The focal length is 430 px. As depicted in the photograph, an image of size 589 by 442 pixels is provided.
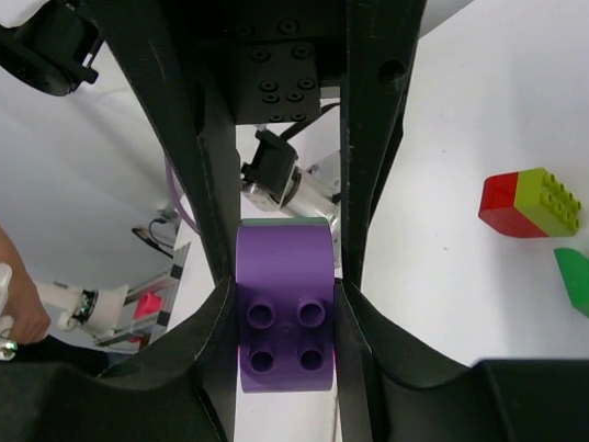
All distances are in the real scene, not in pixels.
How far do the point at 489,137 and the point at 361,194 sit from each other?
0.381 meters

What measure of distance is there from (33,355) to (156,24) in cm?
106.1

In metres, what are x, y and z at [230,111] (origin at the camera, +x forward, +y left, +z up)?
(0.182, 0.027, 0.046)

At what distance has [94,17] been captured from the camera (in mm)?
115

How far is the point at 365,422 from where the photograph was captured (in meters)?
0.084

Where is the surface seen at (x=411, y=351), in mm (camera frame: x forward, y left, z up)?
(82, -23, -25)

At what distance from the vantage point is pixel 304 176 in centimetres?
58.3

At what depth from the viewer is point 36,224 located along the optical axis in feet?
5.252

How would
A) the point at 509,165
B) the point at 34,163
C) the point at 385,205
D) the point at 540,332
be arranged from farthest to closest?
the point at 34,163
the point at 385,205
the point at 509,165
the point at 540,332

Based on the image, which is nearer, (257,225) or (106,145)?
(257,225)

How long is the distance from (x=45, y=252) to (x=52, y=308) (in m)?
0.784

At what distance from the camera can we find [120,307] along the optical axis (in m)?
1.126

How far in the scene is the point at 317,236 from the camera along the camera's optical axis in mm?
145

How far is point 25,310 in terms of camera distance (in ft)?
3.014

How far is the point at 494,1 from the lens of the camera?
21.49 inches

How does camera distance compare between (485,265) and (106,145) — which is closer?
(485,265)

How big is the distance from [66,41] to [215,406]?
0.407 metres

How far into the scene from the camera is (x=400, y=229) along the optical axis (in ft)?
1.658

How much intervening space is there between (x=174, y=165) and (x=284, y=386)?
0.082 metres

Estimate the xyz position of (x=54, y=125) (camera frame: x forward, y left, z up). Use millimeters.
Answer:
(1180, 659, 262)

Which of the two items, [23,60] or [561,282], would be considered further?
[23,60]

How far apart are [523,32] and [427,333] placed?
0.356 m

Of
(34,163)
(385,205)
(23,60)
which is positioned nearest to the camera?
(23,60)
